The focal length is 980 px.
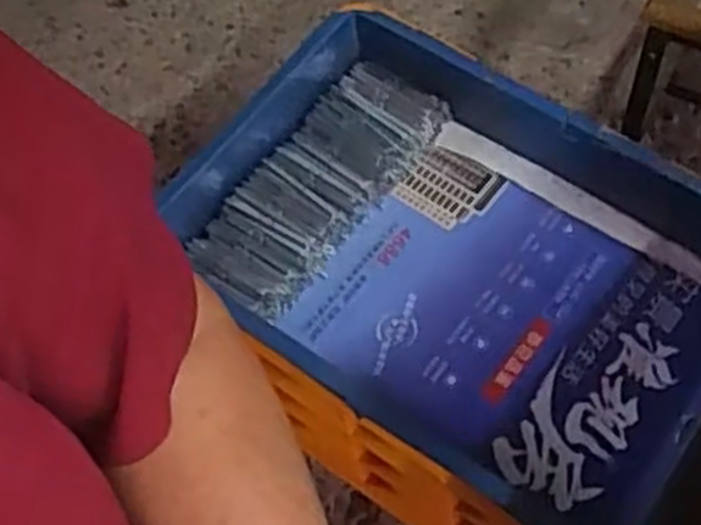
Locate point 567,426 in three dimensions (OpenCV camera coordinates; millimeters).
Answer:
(158, 119, 705)

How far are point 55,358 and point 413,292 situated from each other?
19.59 inches

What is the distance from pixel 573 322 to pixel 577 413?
73mm

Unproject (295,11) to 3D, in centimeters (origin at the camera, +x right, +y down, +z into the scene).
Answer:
(-6.6, -30.6, 119.2)

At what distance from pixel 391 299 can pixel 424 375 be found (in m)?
0.068

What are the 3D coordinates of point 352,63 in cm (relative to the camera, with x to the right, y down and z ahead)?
(0.3, -16.6, 81.5)

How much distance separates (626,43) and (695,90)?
0.133 meters

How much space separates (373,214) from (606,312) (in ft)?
0.646

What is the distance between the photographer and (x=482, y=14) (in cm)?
119.0

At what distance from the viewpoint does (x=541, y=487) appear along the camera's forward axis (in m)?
0.689

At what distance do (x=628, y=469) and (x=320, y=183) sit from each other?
318 millimetres

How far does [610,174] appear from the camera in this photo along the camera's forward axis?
74.5 centimetres

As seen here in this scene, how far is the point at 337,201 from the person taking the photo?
0.768 metres

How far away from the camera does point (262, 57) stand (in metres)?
1.155

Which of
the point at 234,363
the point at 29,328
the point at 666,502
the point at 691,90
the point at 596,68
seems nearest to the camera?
the point at 29,328

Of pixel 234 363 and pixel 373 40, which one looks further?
pixel 373 40

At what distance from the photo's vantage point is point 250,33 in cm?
117.4

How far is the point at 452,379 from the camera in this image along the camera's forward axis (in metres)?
0.729

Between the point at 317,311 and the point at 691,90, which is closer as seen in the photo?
the point at 317,311

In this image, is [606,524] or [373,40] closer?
[606,524]

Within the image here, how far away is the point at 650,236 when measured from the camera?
2.481 feet

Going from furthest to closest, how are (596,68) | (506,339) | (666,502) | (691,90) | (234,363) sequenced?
(596,68) > (691,90) > (506,339) > (666,502) > (234,363)

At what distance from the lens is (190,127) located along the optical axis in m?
1.115
